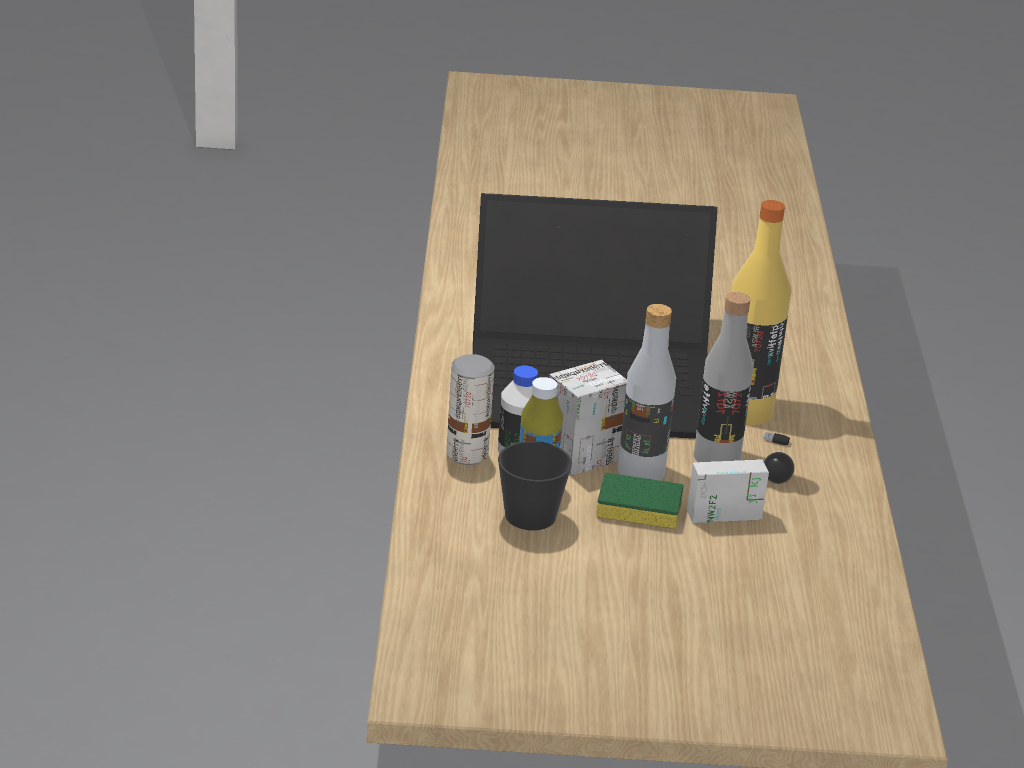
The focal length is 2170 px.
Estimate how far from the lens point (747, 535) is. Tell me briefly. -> 2.61 meters.
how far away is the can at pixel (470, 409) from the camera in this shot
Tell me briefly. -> Estimated at 2.66 meters.
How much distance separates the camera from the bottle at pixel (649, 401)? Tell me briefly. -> About 2.63 meters from the camera.
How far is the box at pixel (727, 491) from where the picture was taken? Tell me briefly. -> 2.61 meters.
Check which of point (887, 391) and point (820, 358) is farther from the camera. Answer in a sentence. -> My answer is point (887, 391).
